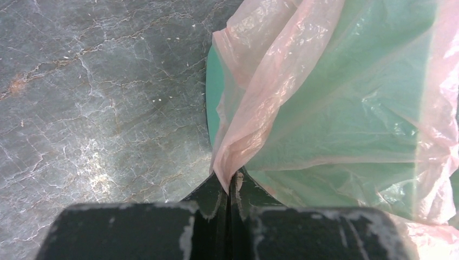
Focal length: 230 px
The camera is 29.7 cm above the floor.
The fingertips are 16.4 cm off the floor.
